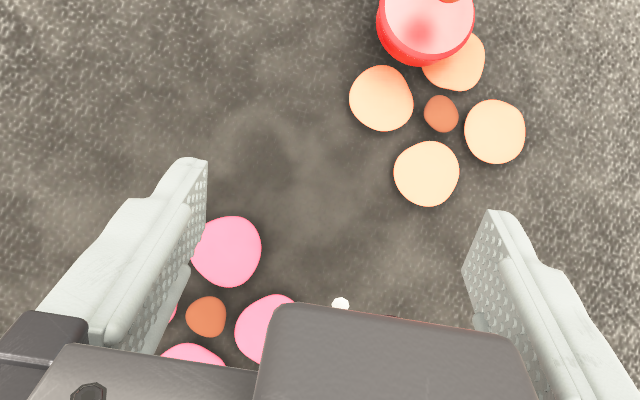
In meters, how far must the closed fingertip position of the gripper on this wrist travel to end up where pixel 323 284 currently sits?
0.210

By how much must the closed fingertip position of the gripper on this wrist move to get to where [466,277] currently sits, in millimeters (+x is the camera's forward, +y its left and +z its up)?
(2, -45, -21)

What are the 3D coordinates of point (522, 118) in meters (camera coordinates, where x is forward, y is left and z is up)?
(0.379, -0.171, 0.069)

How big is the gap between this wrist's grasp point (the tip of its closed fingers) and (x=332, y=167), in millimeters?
210

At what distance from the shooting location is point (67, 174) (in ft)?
1.115

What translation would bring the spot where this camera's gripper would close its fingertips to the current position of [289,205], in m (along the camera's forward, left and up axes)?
(0.202, 0.032, 0.002)

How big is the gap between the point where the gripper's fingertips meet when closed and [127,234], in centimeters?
7.3

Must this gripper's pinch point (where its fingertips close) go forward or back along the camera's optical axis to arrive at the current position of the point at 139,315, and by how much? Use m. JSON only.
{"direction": "back", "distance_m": 0.053}

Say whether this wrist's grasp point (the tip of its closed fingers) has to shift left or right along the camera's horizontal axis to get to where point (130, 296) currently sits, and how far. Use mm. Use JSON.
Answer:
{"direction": "left", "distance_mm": 47}

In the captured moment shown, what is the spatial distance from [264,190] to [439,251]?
0.501ft

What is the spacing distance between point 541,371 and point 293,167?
27.5cm

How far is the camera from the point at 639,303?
1.289 ft

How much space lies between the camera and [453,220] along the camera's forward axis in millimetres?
376

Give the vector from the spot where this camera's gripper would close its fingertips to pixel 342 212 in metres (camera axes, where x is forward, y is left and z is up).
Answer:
(0.207, -0.011, -0.004)

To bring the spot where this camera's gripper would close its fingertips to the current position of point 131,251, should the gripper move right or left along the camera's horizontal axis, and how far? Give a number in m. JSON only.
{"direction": "left", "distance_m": 0.051}

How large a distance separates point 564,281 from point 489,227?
2.9 cm

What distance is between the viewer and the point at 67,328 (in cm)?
8.2

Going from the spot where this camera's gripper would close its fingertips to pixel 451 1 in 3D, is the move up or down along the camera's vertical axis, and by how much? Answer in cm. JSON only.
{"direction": "up", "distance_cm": 13.7}

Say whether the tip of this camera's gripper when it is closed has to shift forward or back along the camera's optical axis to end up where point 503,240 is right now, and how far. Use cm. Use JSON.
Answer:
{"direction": "back", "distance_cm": 2.2}

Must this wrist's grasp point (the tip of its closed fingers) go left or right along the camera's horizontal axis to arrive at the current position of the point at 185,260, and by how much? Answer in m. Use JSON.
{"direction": "left", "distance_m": 0.049}
